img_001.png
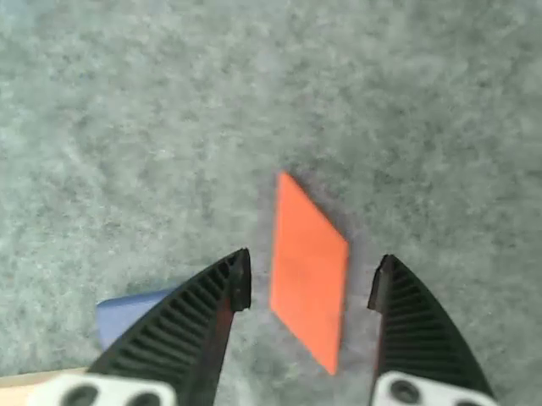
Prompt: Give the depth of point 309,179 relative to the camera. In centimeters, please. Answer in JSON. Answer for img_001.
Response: {"answer_cm": 13.7}

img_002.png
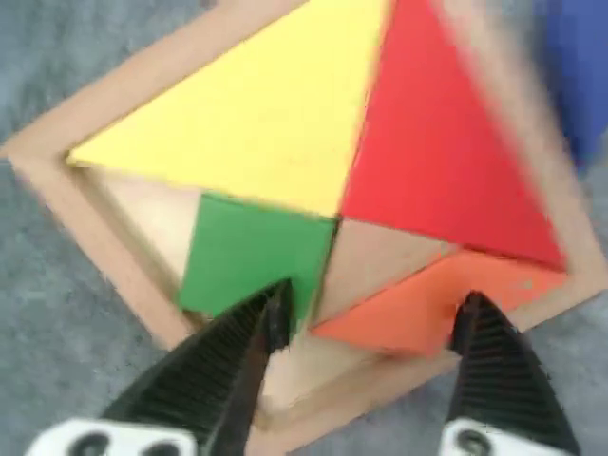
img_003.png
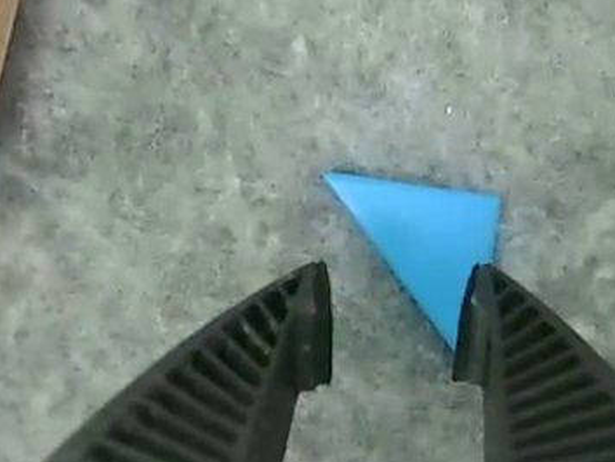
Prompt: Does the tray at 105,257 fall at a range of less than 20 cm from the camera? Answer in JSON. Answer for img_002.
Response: {"answer": true}

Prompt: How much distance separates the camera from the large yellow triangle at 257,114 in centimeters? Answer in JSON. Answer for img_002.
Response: {"answer_cm": 10.4}

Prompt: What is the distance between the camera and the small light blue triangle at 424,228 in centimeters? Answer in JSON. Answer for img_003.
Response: {"answer_cm": 14.8}

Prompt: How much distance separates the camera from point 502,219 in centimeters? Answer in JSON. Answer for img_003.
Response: {"answer_cm": 15.7}

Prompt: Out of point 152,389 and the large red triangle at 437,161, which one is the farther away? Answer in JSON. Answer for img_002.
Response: {"answer": "large red triangle at 437,161"}

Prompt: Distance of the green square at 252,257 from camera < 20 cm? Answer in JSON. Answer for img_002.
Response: {"answer": true}

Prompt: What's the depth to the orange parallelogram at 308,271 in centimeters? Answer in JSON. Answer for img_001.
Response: {"answer_cm": 13.5}

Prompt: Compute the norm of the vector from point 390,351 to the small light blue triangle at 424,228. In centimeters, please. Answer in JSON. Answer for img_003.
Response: {"answer_cm": 2.6}

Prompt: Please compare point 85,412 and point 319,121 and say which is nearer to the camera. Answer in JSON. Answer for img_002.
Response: {"answer": "point 319,121"}

